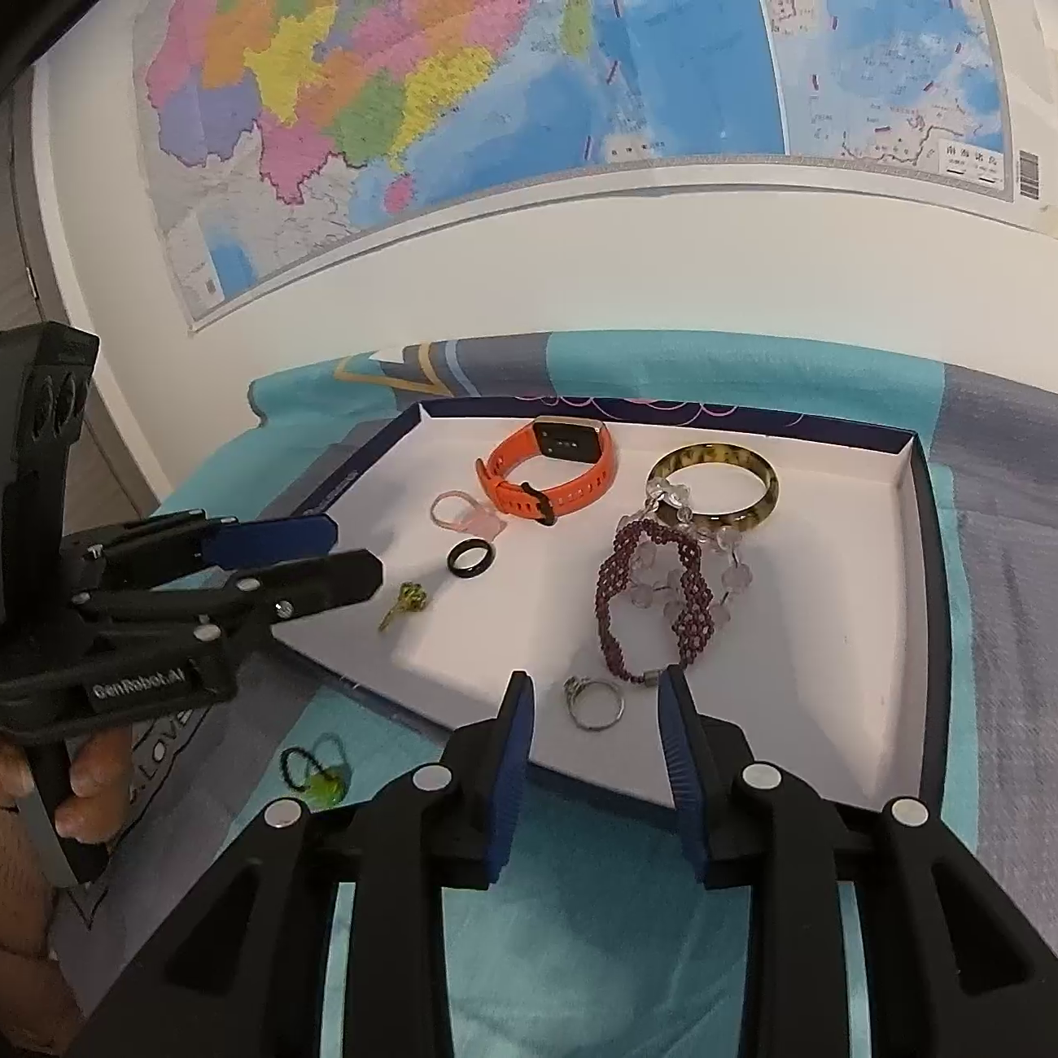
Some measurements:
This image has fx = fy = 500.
Verify: width of the orange watch > 4 cm? Reply YES or NO.
YES
I'd like to know which is nearer the camera: the matt white-lined navy cardboard tray or the orange watch.
matt white-lined navy cardboard tray
what is distance between the matt white-lined navy cardboard tray at pixel column 831, row 662 and the orange watch at pixel column 559, row 439
Report lengths in centimetres. Just the number.
17.5
